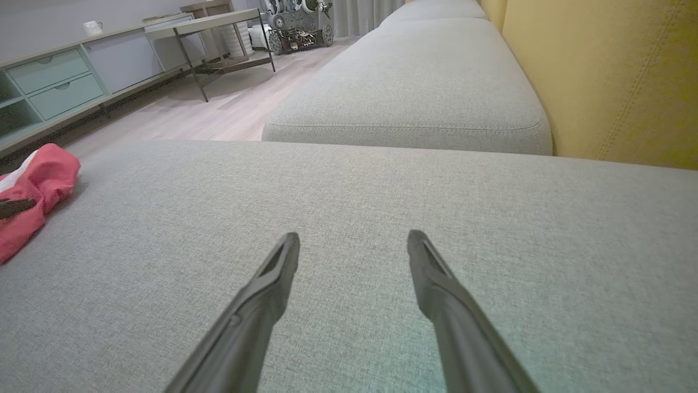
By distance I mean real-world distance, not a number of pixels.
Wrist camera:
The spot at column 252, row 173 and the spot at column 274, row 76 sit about 2228 mm from each other.
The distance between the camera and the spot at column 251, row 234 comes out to 225 mm.
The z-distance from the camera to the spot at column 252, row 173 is 312 mm.
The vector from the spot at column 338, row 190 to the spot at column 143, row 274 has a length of 176 mm.
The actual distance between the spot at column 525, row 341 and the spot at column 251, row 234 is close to 202 mm.
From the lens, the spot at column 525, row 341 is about 138 mm away.
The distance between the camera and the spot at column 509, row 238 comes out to 190 mm.
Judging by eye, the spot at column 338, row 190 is 260 mm from the camera.
